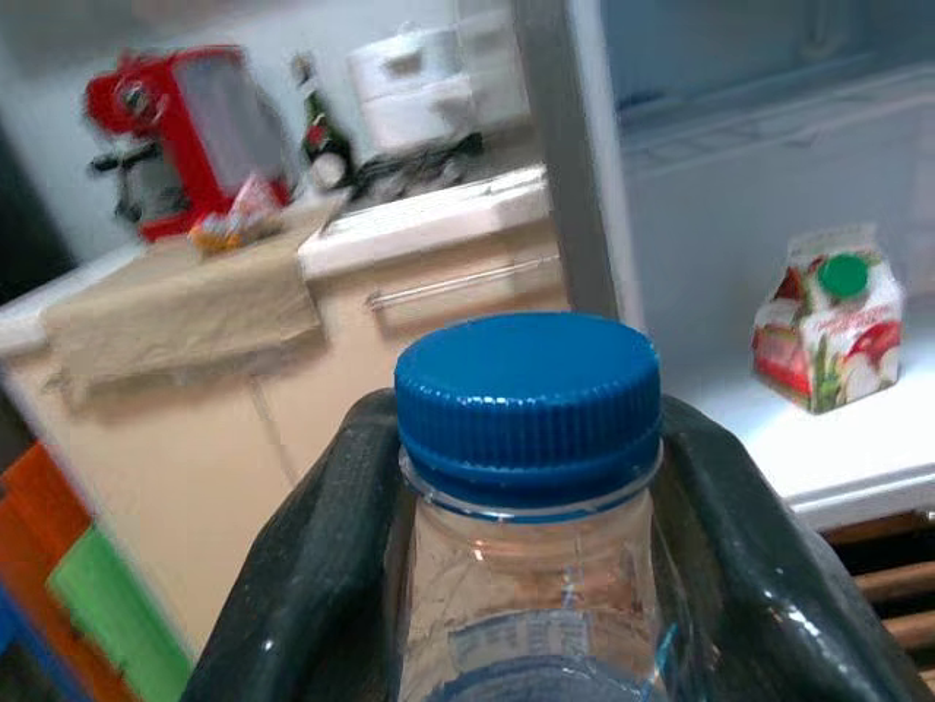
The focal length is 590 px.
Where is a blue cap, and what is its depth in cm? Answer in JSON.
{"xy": [531, 410], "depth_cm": 5.9}
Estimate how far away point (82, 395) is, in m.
0.750
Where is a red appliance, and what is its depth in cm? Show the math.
Pixel: (202, 127)
Edges: (95, 161), (270, 110)
Span in pixels = √((270 − 95)² + (161 − 110)²) = 182 px
Physical span ≈ 30.3 cm
Distance from the camera = focal length × physical span / span in pixels = 590 × 30.3 / 182 = 98.2 cm
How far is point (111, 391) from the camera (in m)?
0.750
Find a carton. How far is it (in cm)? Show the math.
Pixel: (829, 329)
Edges: (821, 411), (834, 228)
Span in pixels = √((834 − 821)² + (411 − 228)²) = 183 px
Physical span ≈ 12.2 cm
Distance from the camera = focal length × physical span / span in pixels = 590 × 12.2 / 183 = 39.3 cm
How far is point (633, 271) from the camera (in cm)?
28.6
